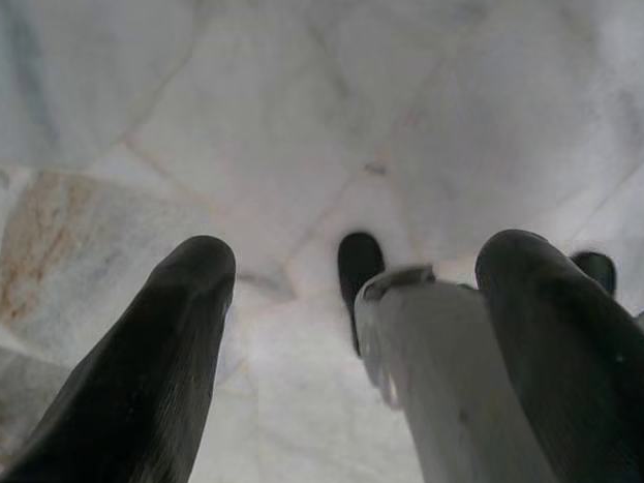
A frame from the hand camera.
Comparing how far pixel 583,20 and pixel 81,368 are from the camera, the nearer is pixel 81,368.
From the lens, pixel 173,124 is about 616 millimeters away.
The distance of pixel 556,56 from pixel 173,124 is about 564 millimeters.
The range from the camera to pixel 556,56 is 583 millimeters.
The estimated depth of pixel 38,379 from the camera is 660 millimeters.
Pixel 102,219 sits 635 millimeters from the camera.
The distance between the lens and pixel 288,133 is 608 millimeters.
